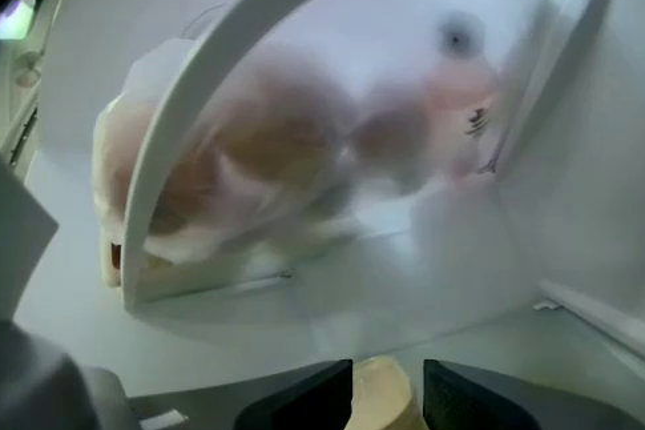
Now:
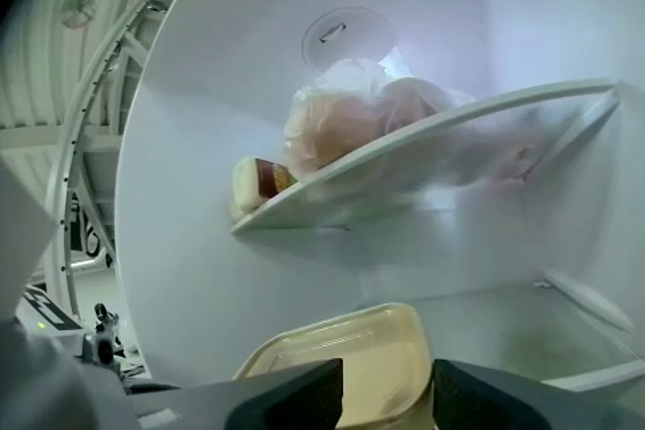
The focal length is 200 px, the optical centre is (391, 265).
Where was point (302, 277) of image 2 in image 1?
[229, 349]
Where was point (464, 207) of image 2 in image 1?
[423, 223]
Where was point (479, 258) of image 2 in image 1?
[455, 286]
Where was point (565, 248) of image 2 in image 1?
[577, 254]
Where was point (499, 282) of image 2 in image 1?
[488, 312]
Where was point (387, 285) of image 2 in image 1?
[350, 336]
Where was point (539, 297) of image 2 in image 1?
[545, 323]
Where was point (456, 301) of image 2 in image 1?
[437, 345]
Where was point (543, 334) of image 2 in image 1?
[561, 379]
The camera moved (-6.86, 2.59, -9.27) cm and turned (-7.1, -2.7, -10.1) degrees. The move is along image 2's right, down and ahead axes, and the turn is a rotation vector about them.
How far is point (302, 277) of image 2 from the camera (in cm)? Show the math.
Same point in image 1: (229, 349)
Lens distortion: too large to triangulate
Depth by eye ~ 33.0 cm
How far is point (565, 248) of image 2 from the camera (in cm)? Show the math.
Same point in image 1: (577, 254)
Lens distortion: too large to triangulate
Depth by eye ~ 22.1 cm
